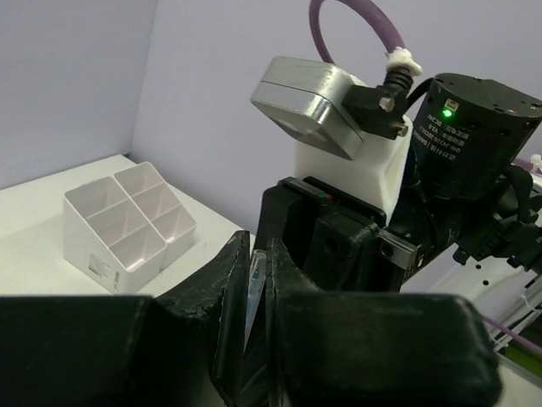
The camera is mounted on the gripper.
point (260, 91) depth: 0.15 m
point (196, 155) depth from viewpoint: 0.86 m
point (208, 194) depth value: 0.89 m
point (504, 81) distance to camera: 0.57 m
range point (133, 158) to point (196, 155): 0.21 m
